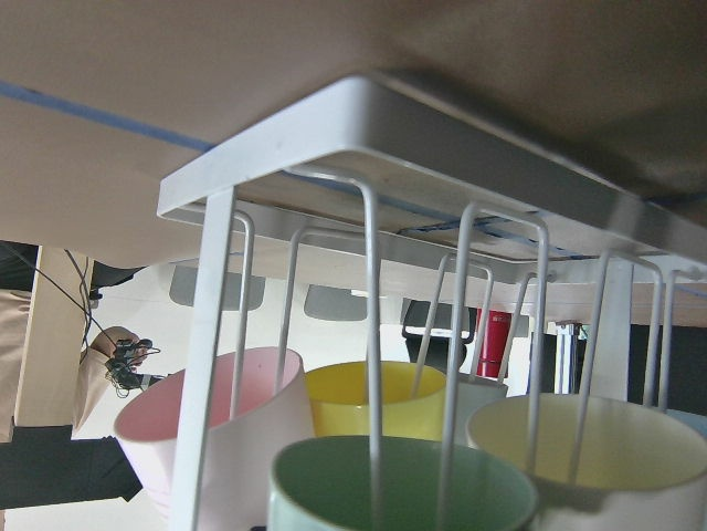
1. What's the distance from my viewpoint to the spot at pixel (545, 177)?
5.3in
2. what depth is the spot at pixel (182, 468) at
5.8in
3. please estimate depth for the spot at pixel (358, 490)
6.7in
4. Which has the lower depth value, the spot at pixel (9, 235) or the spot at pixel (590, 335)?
the spot at pixel (590, 335)
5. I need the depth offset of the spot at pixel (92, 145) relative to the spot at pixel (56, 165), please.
-1.1in
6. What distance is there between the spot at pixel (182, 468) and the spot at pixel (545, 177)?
5.1in
